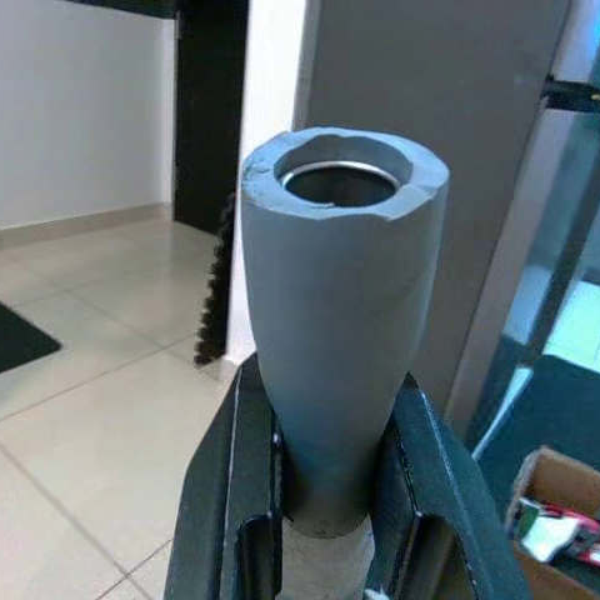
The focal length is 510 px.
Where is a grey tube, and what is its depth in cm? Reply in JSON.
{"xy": [350, 356], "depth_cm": 6.2}
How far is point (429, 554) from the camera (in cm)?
6.8
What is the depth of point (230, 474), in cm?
6.9
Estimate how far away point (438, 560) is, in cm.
6.7
